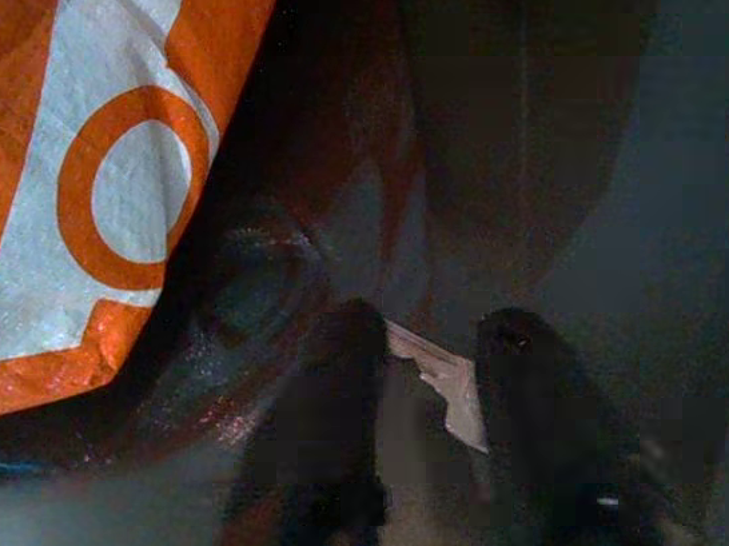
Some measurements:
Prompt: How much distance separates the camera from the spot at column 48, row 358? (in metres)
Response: 0.168

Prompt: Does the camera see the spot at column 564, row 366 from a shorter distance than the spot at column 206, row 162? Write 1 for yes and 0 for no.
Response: 1

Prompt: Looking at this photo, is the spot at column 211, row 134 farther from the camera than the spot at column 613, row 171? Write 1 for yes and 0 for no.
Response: 1

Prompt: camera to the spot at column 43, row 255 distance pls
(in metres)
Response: 0.154

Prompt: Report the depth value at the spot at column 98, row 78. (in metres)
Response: 0.150

